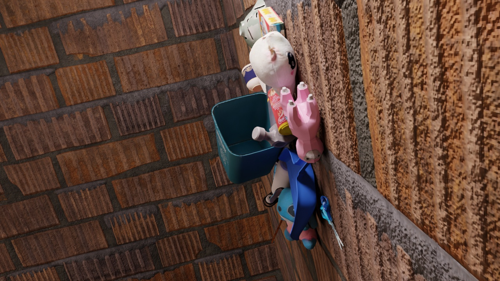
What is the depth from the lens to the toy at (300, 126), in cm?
76.5
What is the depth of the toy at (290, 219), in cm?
107.7
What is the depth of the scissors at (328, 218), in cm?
82.7
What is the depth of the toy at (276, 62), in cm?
84.2
